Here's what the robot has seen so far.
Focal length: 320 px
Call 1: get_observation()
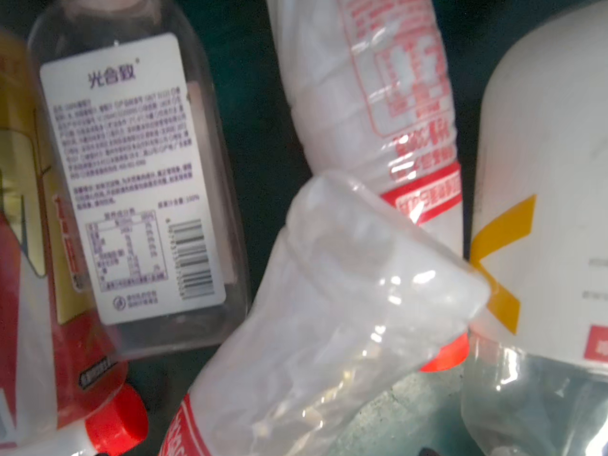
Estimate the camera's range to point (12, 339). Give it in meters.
0.093 m
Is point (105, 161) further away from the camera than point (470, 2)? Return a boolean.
false
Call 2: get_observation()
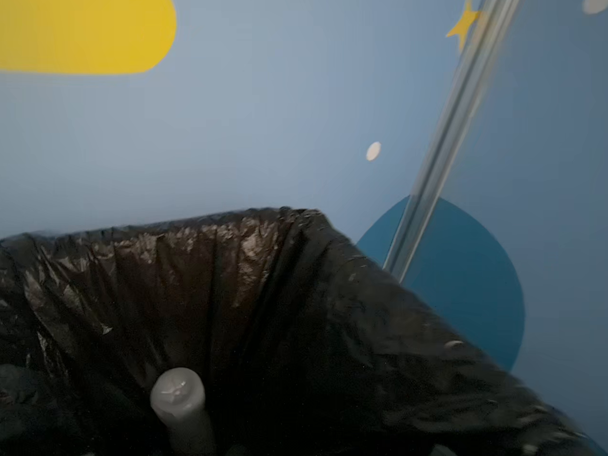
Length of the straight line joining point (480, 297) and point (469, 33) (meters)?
0.376 m
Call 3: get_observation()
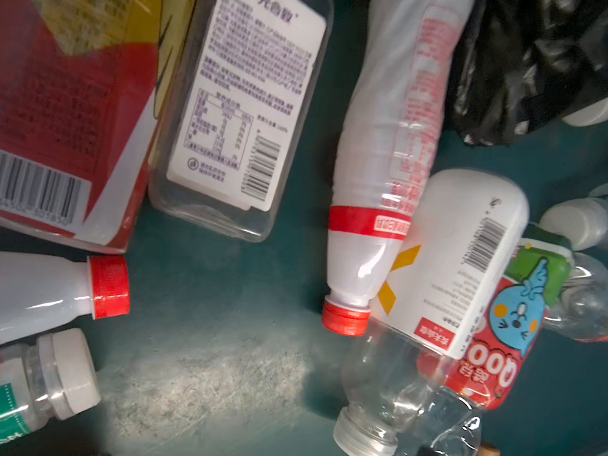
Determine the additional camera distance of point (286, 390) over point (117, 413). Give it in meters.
0.053 m
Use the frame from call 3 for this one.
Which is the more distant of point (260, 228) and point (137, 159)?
point (260, 228)
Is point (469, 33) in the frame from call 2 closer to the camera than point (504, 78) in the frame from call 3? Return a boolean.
false
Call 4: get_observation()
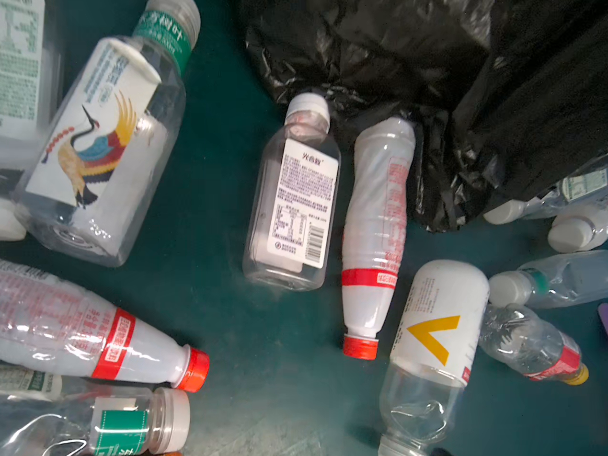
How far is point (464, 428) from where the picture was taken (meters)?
0.367 m
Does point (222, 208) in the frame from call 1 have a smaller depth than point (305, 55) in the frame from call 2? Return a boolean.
true
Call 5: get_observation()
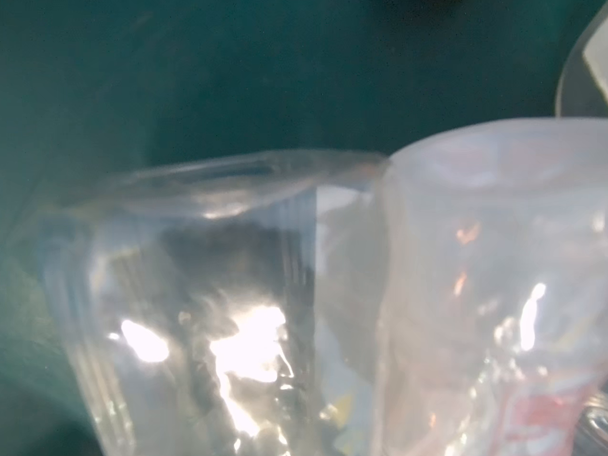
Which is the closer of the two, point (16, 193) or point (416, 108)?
point (16, 193)
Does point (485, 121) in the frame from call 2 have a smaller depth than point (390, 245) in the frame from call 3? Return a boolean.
false
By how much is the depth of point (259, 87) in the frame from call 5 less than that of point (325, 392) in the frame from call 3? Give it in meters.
0.146 m
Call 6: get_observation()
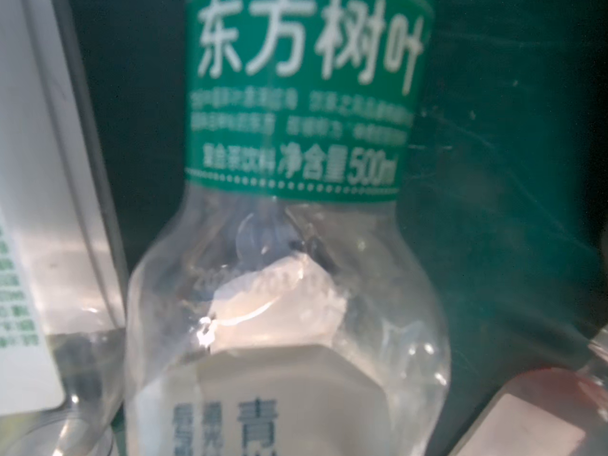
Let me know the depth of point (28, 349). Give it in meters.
0.058 m
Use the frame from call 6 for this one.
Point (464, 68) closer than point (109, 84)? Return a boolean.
false
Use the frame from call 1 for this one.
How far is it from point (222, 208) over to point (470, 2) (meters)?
0.141 m
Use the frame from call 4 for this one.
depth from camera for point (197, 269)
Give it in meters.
0.254 m
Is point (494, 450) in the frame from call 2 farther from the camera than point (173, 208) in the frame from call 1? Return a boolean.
true
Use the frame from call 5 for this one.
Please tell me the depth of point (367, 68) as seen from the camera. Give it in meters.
0.101 m
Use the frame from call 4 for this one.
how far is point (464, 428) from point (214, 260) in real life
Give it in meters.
0.335 m
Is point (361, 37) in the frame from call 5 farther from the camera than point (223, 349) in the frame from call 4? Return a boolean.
false
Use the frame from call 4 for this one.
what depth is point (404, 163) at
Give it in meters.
0.310 m
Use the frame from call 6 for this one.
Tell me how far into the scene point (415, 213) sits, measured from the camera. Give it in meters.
0.109 m
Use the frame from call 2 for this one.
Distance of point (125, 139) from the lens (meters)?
0.246 m
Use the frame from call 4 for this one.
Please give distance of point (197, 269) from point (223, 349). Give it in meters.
0.066 m
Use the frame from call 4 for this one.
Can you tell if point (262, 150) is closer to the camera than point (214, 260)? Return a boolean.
false
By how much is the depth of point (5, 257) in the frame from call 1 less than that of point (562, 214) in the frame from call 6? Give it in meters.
0.024 m
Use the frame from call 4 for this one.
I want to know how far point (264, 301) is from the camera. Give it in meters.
0.278 m
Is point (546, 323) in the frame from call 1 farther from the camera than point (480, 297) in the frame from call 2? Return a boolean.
false
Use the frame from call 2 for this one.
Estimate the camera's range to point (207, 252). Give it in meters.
0.267 m
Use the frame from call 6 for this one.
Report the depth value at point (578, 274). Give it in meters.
0.127 m
